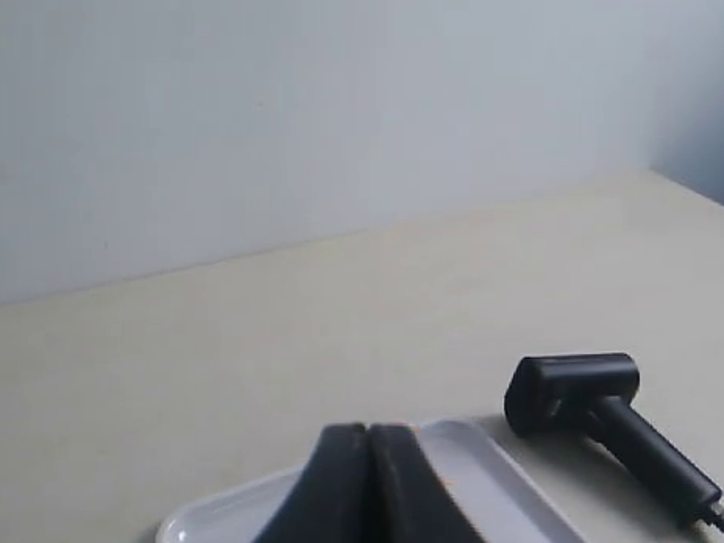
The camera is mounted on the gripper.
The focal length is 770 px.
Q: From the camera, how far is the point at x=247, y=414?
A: About 61.0 cm.
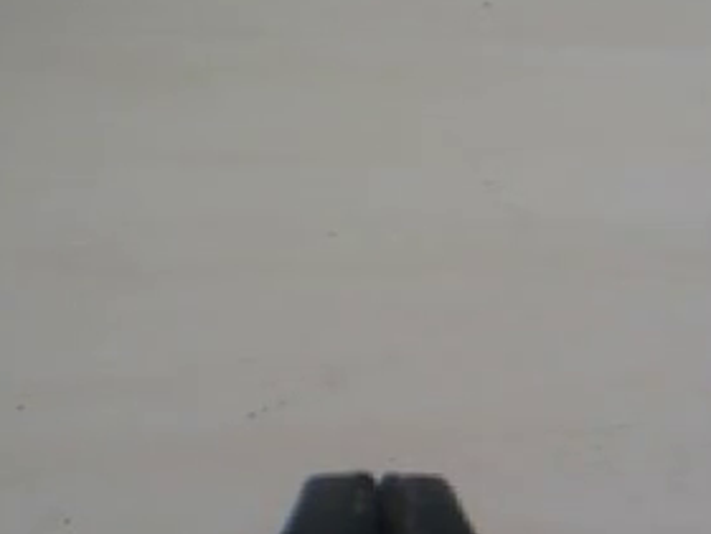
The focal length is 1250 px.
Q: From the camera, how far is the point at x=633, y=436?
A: About 37.8 cm.
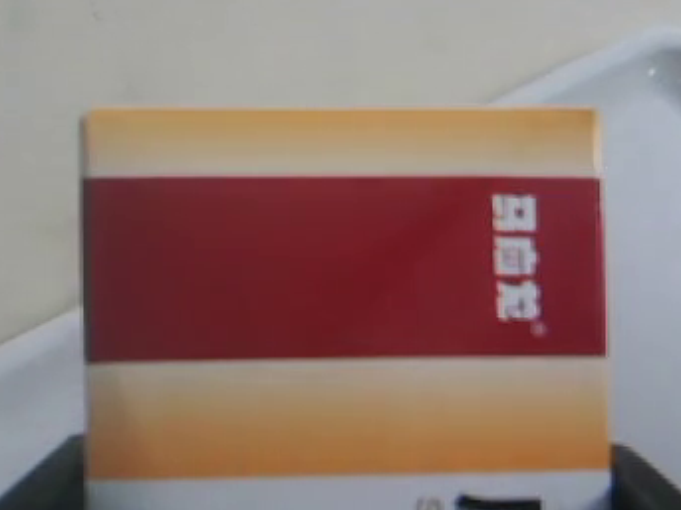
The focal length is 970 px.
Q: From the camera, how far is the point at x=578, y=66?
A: About 28.1 cm.
